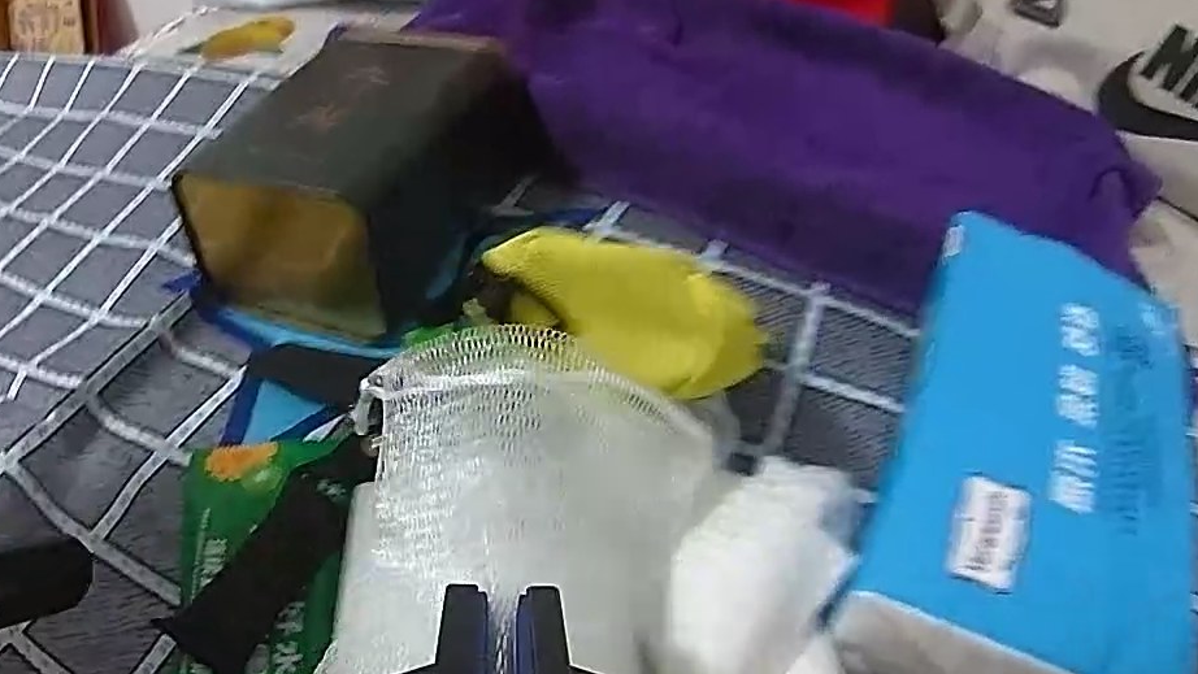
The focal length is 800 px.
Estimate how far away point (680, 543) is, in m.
0.159
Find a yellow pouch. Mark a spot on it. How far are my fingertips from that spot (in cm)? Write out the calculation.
Where the fingertips would meet: pixel (507, 624), depth ≈ 12.9 cm
Yellow pouch: pixel (652, 314), depth ≈ 17.1 cm
Forward = object depth - fingertip depth = 17.1 - 12.9 = 4.2 cm
Right of the fingertips ≈ 3.2 cm
Down from the fingertips ≈ -5.6 cm
Straight-line distance = √(forward² + right² + down²) = √(4.2² + 3.2² + (-5.6)²) = 7.7 cm
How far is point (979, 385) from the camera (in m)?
0.172
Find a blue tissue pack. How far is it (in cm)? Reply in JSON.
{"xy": [1014, 625], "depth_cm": 13.0}
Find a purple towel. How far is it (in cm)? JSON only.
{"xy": [819, 139], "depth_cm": 34.5}
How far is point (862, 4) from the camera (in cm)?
39.8
